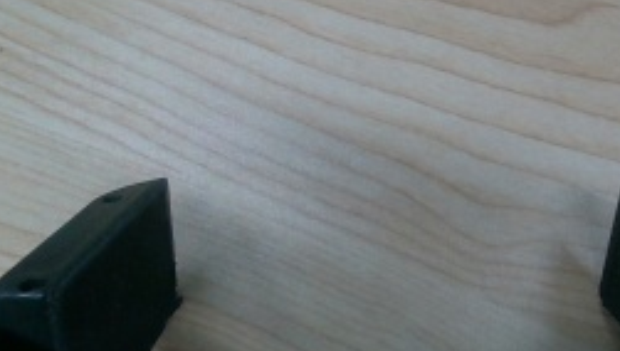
In this image, is the spot at pixel (x=317, y=82) over 0.24 metres away from the camera? (yes/no) -> no
How far does the camera sit from the spot at pixel (x=416, y=105)? No need to be exact. -> Its depth is about 0.12 metres.
Estimate the camera's range to the spot at pixel (x=327, y=203). No need to be exact. -> 0.11 metres.
Estimate, in the real 3D scene, the distance from the spot at pixel (x=317, y=82) to the spot at pixel (x=245, y=250). No need to be exact. -> My estimate is 0.04 metres.
does the camera sit more than 0.04 metres from the spot at pixel (x=433, y=226)
(yes/no) -> yes
Find the distance between the spot at pixel (x=398, y=292) and the camera. No need to be exact. -> Somewhere near 0.10 metres.
